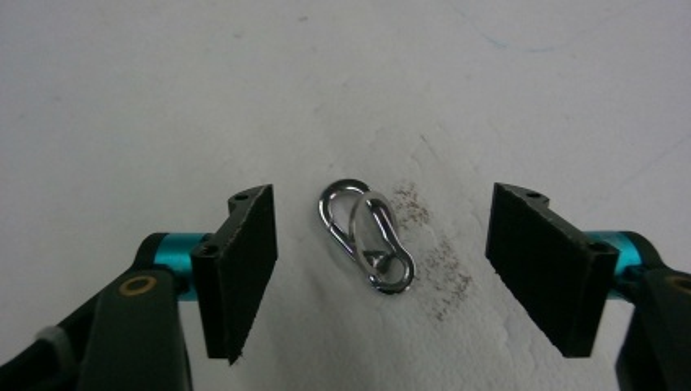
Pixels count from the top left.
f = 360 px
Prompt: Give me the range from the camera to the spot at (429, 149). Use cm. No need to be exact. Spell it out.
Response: fifteen centimetres

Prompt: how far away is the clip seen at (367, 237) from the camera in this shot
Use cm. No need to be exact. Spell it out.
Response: fourteen centimetres

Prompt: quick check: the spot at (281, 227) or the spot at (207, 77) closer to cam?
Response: the spot at (281, 227)

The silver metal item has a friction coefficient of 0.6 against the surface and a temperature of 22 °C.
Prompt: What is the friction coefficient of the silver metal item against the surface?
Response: 0.6

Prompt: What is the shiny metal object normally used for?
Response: clipping or fastening things together

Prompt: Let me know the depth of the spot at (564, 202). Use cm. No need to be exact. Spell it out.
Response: fifteen centimetres

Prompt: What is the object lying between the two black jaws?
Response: a silver carabiner-style clip

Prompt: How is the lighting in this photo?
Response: It is fairly dim and soft, with the corners darker than the middle.

